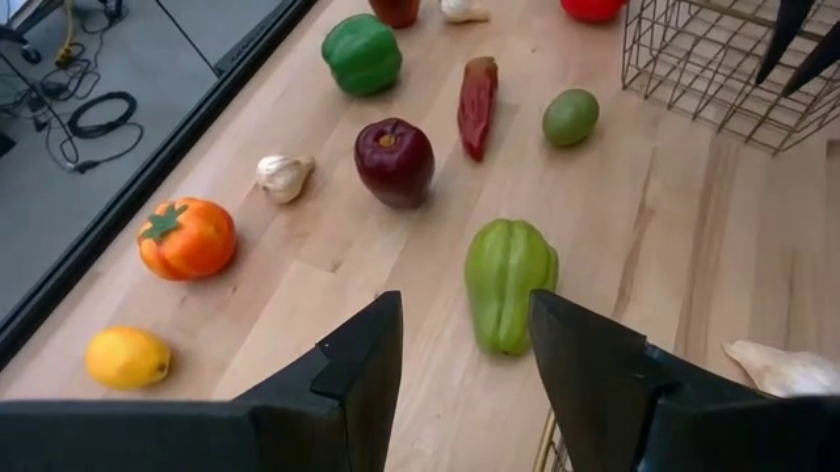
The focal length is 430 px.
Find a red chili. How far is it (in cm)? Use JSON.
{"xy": [479, 84], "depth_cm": 44.5}
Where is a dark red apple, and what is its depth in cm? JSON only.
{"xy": [395, 156], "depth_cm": 35.8}
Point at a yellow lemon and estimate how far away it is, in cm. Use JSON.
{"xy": [129, 354], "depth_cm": 33.7}
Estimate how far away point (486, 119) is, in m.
0.430
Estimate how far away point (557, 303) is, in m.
0.094
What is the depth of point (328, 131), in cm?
48.9
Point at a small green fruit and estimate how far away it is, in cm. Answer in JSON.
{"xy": [570, 117], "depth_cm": 40.1}
